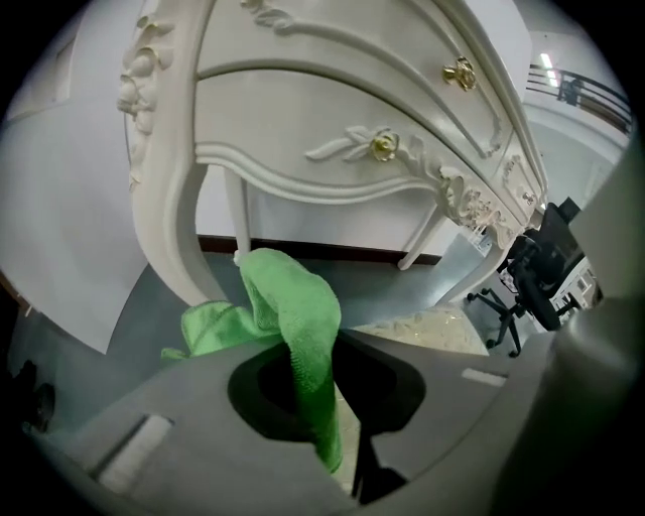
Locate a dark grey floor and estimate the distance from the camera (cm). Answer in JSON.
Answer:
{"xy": [373, 293], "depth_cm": 80.8}

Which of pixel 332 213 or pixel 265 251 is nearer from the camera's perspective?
pixel 265 251

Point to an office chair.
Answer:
(539, 277)

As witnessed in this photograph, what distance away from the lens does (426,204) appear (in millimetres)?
714

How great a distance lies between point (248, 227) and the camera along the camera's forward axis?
55.0 cm

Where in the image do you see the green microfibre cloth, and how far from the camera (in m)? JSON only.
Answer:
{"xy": [294, 313], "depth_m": 0.083}

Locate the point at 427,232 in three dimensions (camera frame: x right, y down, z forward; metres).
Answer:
(0.587, -0.137, 0.759)

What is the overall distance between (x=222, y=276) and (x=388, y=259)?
3.169 ft

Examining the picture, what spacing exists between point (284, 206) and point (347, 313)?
0.571m

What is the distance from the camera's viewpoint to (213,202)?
0.534 metres

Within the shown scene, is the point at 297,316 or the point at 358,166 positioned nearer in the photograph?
the point at 297,316

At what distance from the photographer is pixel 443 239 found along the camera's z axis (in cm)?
95.4

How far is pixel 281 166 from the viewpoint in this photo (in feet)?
0.347

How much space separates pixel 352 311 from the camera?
2.337 ft

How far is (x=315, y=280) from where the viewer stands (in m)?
0.104

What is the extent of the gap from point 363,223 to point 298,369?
0.754 meters

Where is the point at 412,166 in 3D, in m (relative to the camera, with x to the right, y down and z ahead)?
(0.090, -0.091, 0.129)

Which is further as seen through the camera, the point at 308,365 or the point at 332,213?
the point at 332,213

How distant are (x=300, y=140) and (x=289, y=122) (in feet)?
0.051

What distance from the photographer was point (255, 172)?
10.7 cm
